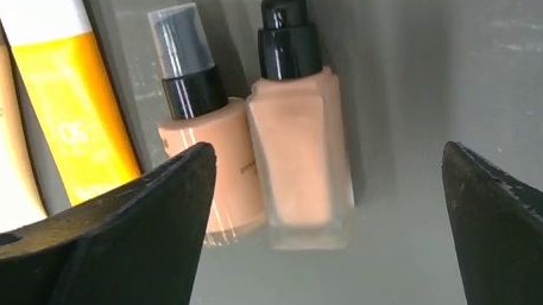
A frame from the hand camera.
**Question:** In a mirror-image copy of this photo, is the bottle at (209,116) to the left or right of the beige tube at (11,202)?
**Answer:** left

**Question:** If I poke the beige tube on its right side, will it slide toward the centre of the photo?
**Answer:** no

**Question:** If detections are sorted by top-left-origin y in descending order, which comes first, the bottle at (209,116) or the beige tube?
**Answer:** the beige tube

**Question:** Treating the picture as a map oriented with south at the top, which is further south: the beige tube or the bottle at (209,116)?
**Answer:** the bottle

